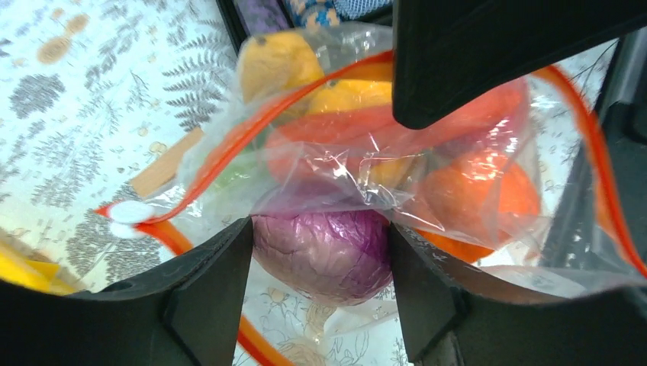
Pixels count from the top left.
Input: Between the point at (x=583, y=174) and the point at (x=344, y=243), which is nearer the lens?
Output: the point at (x=344, y=243)
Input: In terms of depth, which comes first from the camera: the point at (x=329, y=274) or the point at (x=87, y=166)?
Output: the point at (x=329, y=274)
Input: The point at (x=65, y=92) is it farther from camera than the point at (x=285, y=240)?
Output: yes
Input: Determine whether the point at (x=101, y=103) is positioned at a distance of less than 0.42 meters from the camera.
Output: yes
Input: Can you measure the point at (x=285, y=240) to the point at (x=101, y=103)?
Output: 0.309 meters
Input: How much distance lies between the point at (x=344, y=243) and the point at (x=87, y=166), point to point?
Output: 0.293 meters
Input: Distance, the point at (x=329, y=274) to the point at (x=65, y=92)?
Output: 0.373 meters
